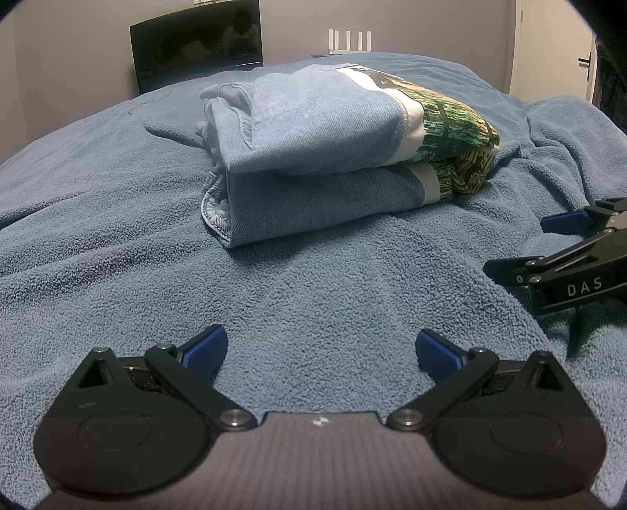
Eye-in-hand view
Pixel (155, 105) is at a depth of 553 millimetres.
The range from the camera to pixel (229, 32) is 1293 millimetres.
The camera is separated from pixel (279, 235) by 179 millimetres.
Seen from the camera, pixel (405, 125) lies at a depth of 170 millimetres.
